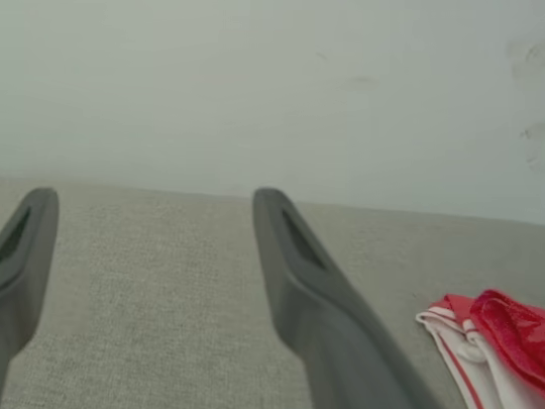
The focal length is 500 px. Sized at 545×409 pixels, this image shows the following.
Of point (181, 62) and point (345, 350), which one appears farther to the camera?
point (181, 62)

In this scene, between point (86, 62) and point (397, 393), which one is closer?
point (397, 393)

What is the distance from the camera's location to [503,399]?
281 mm

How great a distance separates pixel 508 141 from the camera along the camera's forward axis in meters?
0.655

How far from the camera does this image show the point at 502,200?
0.689 m

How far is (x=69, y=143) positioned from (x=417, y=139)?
1.461ft

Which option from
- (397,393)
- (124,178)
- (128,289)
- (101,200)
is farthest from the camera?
(124,178)

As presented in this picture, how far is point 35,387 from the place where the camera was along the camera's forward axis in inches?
9.69

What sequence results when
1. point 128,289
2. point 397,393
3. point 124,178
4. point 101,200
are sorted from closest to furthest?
point 397,393 → point 128,289 → point 101,200 → point 124,178

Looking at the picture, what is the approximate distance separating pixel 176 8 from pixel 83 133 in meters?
0.206

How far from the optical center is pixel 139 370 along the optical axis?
26.9cm

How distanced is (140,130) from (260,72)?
0.171 m

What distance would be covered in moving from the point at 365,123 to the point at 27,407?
1.666ft

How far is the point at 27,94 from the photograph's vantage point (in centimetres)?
60.1

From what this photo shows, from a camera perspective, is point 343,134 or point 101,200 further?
point 343,134

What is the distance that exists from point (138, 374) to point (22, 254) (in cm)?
20.8

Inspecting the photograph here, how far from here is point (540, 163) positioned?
2.190 ft

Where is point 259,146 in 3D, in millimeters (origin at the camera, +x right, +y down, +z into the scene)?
(-18, -75, 649)

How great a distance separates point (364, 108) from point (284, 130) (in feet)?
0.320

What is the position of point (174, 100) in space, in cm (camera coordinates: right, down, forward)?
(-12.4, -13.3, 61.4)

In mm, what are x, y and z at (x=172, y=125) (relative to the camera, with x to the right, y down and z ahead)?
(-129, -103, 629)

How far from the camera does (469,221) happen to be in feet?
1.645

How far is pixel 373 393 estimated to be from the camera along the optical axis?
0.073m
